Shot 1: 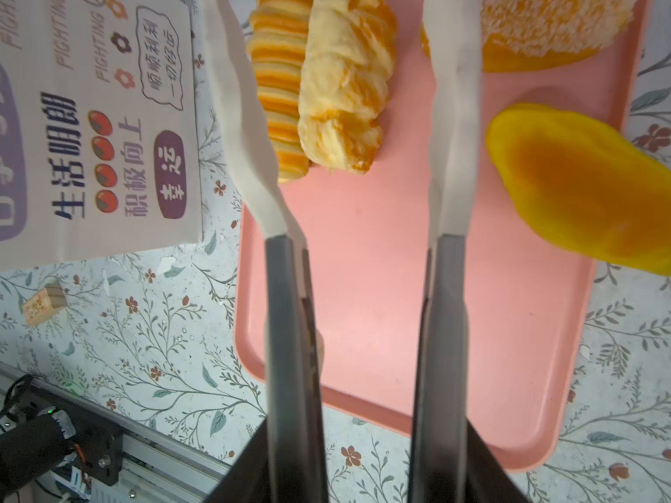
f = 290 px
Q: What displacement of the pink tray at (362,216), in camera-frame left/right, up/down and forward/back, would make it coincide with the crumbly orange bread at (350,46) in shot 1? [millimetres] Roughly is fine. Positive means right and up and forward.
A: -6, 90, -65
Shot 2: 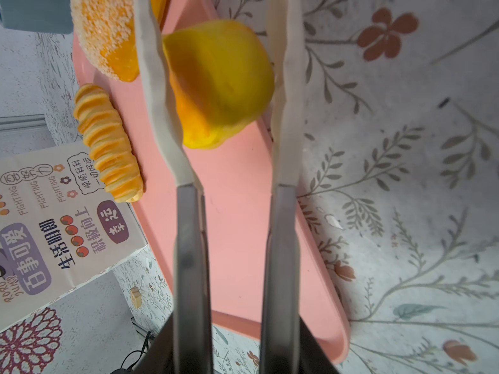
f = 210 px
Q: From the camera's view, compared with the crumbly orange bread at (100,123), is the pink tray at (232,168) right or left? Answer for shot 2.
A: right
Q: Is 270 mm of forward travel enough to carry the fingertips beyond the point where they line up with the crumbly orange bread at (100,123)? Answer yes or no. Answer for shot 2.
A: Yes.
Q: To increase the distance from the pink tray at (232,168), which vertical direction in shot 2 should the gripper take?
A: down
